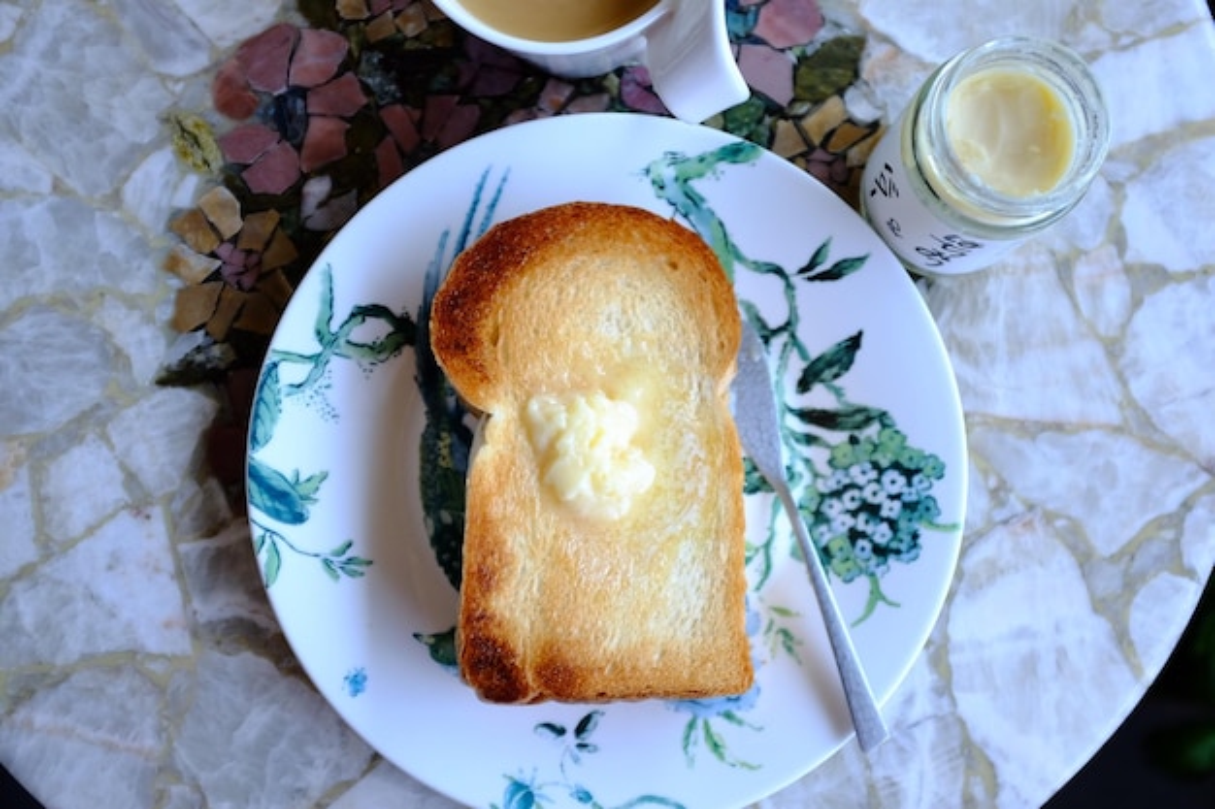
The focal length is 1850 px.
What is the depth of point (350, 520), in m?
0.560
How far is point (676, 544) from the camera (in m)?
0.544
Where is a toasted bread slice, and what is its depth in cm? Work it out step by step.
Pixel: (598, 460)
Edge pixels: (579, 204), (614, 697)
Size in the image = √((614 − 579)² + (697 − 204)²) = 494 px
Actual size ≈ 14.5 cm
Distance from the camera = focal length × actual size ÷ size in the image = 1850 × 14.5 ÷ 494 = 54.3 cm
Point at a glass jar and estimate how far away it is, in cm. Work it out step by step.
Pixel: (986, 156)
Edge pixels: (887, 243), (1087, 66)
Size in the image = √((1087 − 887)² + (243 − 66)²) = 267 px
Actual size ≈ 7.8 cm
Distance from the camera = focal length × actual size ÷ size in the image = 1850 × 7.8 ÷ 267 = 54.0 cm
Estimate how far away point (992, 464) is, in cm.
58.7
